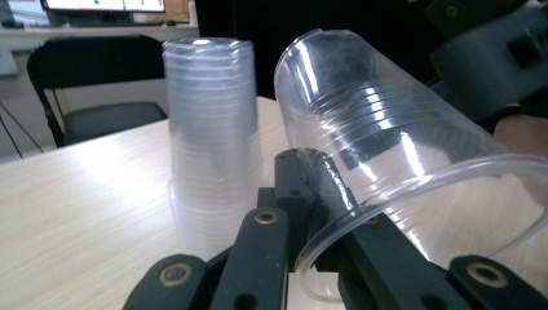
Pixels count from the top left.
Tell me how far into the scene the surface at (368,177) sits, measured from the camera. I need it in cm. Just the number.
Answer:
7.4
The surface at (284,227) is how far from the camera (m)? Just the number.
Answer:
0.068
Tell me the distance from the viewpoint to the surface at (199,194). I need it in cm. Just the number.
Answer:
17.0
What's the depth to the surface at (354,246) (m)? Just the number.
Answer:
0.064
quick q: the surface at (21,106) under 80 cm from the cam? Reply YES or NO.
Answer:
NO
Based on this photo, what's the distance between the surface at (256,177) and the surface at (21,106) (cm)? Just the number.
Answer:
144.6
